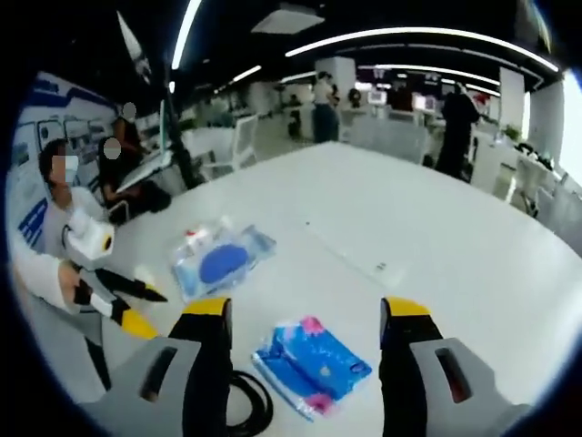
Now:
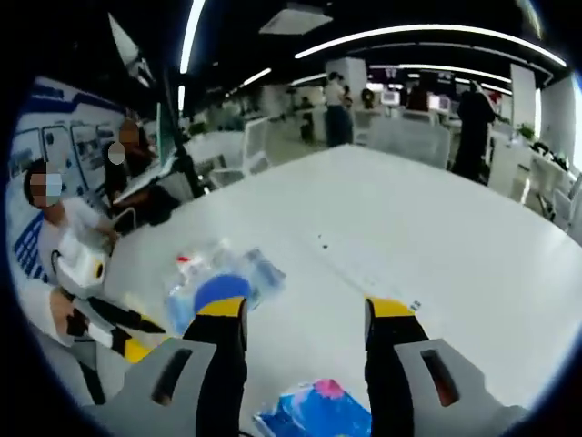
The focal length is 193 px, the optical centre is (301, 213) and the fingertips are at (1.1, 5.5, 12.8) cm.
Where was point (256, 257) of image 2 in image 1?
[252, 231]
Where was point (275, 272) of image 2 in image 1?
[268, 240]
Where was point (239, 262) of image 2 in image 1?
[238, 235]
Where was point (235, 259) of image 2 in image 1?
[234, 234]
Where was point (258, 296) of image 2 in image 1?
[254, 259]
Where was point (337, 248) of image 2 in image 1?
[322, 227]
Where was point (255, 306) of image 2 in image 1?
[252, 267]
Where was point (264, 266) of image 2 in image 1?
[259, 237]
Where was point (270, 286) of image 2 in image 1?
[264, 251]
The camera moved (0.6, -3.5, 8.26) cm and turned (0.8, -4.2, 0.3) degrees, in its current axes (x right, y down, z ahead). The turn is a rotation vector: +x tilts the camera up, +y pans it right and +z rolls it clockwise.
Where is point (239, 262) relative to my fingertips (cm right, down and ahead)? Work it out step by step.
Same point in image 1: (238, 235)
Lens distortion: too large to triangulate
Depth: about 33.3 cm
Right of the camera: about -11.3 cm
Down from the camera: about 9.0 cm
From the fingertips = (right, down, depth) - fingertips = (-11.3, 9.0, 33.3) - (1.1, 5.5, 12.8) = (-12.4, 3.5, 20.5) cm
If I closed now, would that point be between the fingertips? no
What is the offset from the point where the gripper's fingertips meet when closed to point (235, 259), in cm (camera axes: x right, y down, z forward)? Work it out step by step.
Same point in image 1: (234, 234)
Lens distortion: too large to triangulate
Depth: about 34.7 cm
Right of the camera: about -12.7 cm
Down from the camera: about 8.9 cm
From the fingertips = (right, down, depth) - fingertips = (-12.7, 8.9, 34.7) - (1.1, 5.5, 12.8) = (-13.8, 3.4, 21.9) cm
If I closed now, would that point be between the fingertips? no
